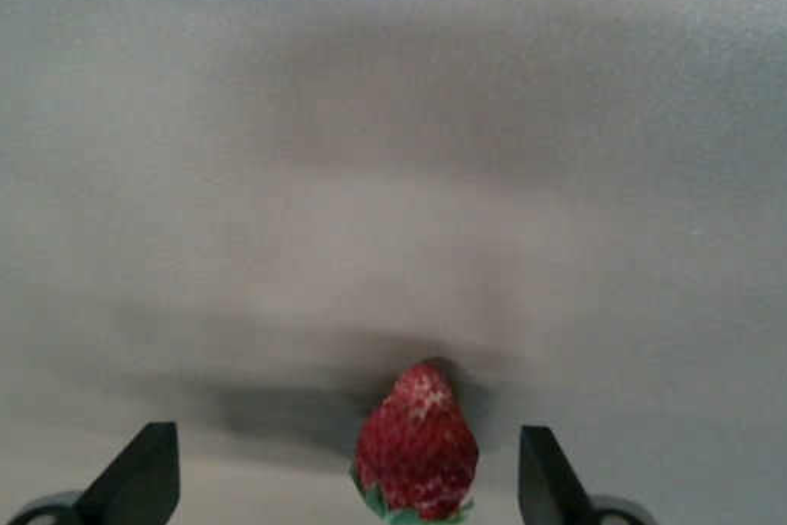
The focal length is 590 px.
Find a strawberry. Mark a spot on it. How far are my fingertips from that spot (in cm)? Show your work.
Where the fingertips would meet: at (355, 440), depth ≈ 16.4 cm
Strawberry: at (412, 473), depth ≈ 13.4 cm
Ahead = object depth - fingertip depth = 13.4 - 16.4 = -3.0 cm
Right of the fingertips ≈ 1.5 cm
Down from the fingertips ≈ -0.3 cm
Total distance = √(ahead² + right² + down²) = √((-3.0)² + 1.5² + (-0.3)²) = 3.4 cm
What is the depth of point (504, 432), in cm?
16.0
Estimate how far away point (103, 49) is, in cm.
12.6
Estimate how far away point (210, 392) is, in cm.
15.8
